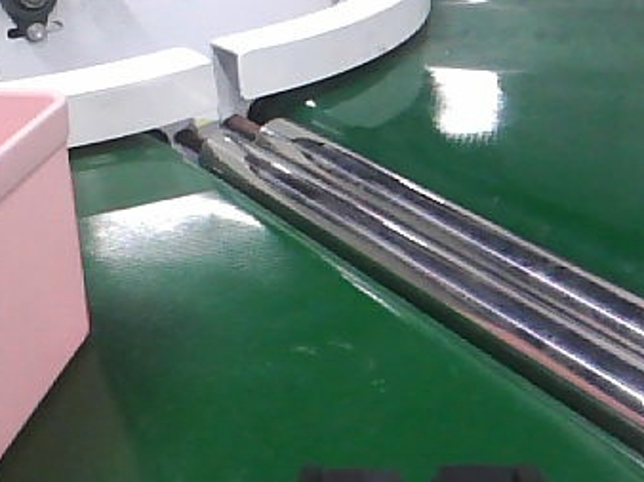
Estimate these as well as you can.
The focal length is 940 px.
distance camera the spot at 542,421
Answer in centimeters.
33.3 cm.
Need to know the nearer one: the spot at 239,122 or the spot at 448,301.
The spot at 448,301.
distance from the spot at 136,263 to the spot at 542,421? Answer in centimeters.
21.1 cm.
is the spot at 471,269 more distant from the lens than the spot at 450,122
Return a boolean.
False
Guess how far the spot at 136,263 is from the lens. Answer in centimeters.
45.3 cm.
From where this photo was taken, how far away is the spot at 385,8? Answer in centimeters.
67.9 cm.
How distant is the spot at 471,269 from the spot at 239,122? Answer in centimeters.
22.7 cm.
